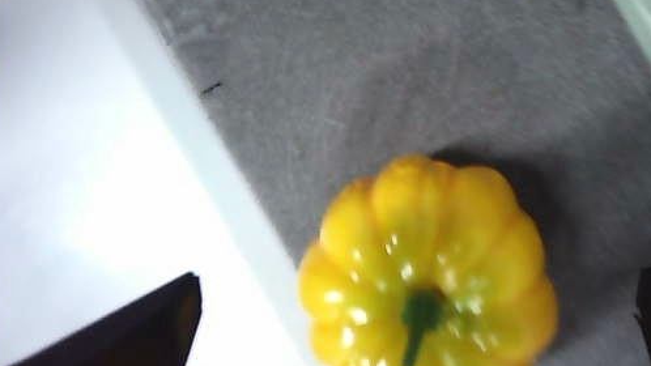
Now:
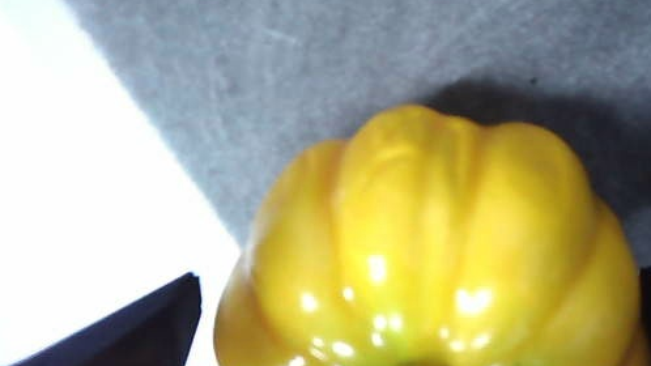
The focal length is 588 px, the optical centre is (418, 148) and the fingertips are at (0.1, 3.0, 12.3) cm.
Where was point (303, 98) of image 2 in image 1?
[346, 161]
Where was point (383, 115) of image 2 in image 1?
[399, 158]
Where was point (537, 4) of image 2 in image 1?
[487, 103]
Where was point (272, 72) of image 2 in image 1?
[327, 145]
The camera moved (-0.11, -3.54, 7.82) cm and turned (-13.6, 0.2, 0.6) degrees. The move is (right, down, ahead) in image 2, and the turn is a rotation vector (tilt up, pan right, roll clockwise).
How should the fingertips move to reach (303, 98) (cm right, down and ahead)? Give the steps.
Same point in image 1: (346, 161)
Lens distortion: small
Without the rotation = (346, 161) rotated by (13.6, -0.2, -0.6) degrees = (342, 20)
Parallax in y = 20 - 98 = -78 px
Pixels from centre = 20 - 148 = -128 px
Depth = (focal length · move down - pixels from centre · move ahead) / parallax = (588 · (-3.54) - (-128) · 7.82) / (-78) = (-2081.52 - (-1000.96)) / (-78) = -1080.56 / (-78) = 13.9 cm
Right of the camera = (x - centre x) · depth / focal length = (303 - 418) · 13.9 / 588 = -2.7 cm
Down from the camera = (y - centre y) · depth / focal length = (98 - 148) · 13.9 / 588 = -1.2 cm
Offset = (right, down, depth) - fingertips = (-2.7, -1.2, 13.9) - (0.1, 3.0, 12.3) = (-2.8, -4.2, 1.6) cm
Would closing now pinch that exact spot? no
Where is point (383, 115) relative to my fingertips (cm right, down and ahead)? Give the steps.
Same point in image 1: (399, 158)
Lens distortion: small
Without the rotation = (399, 158) rotated by (13.6, -0.2, -0.6) degrees = (396, 17)
Parallax in y = 17 - 115 = -98 px
Pixels from centre = 17 - 148 = -131 px
Depth = (focal length · move down - pixels from centre · move ahead) / parallax = (588 · (-3.54) - (-131) · 7.82) / (-98) = (-2081.52 - (-1024.42)) / (-98) = -1057.1 / (-98) = 10.8 cm
Right of the camera = (x - centre x) · depth / focal length = (383 - 418) · 10.8 / 588 = -0.6 cm
Down from the camera = (y - centre y) · depth / focal length = (115 - 148) · 10.8 / 588 = -0.6 cm
Offset = (right, down, depth) - fingertips = (-0.6, -0.6, 10.8) - (0.1, 3.0, 12.3) = (-0.7, -3.6, -1.5) cm
Would closing now pinch that exact spot? no
